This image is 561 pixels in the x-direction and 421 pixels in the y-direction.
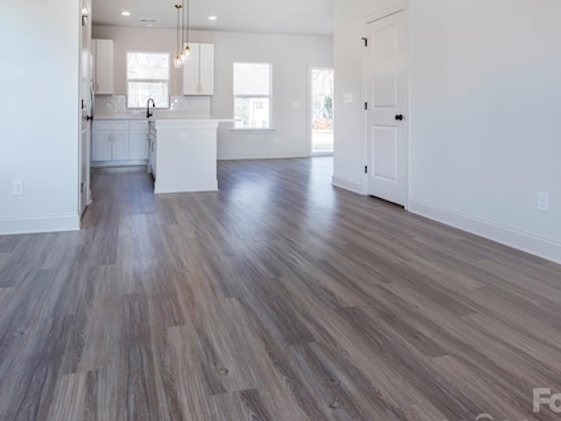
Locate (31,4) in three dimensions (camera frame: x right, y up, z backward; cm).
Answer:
(-204, 168, -331)

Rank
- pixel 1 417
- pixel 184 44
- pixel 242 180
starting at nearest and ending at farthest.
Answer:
pixel 1 417, pixel 242 180, pixel 184 44

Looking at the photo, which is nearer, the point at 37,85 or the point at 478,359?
the point at 478,359

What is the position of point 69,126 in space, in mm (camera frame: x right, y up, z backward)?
(-1806, 722, -3557)

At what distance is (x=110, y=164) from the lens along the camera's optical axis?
8314 mm

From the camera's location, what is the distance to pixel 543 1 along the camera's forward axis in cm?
308

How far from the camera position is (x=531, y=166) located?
10.8ft

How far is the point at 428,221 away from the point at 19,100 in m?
3.80

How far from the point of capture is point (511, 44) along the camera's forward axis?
336 centimetres

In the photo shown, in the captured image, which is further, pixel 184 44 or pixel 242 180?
pixel 184 44

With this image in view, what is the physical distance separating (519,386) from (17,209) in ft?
12.0

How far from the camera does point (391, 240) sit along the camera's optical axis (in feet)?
11.8

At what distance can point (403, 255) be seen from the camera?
3227 mm

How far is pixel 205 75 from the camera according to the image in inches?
340

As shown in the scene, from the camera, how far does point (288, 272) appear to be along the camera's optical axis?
281 cm

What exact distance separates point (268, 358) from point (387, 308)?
796mm

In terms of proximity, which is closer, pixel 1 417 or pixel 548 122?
pixel 1 417

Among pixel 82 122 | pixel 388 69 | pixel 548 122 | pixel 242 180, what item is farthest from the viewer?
pixel 242 180

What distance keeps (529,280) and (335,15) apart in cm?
444

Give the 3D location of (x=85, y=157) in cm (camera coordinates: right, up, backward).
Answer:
(-209, 57, -449)

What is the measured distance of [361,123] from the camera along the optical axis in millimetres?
5433

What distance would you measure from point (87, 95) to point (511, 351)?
14.6ft

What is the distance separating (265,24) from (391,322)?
753 cm
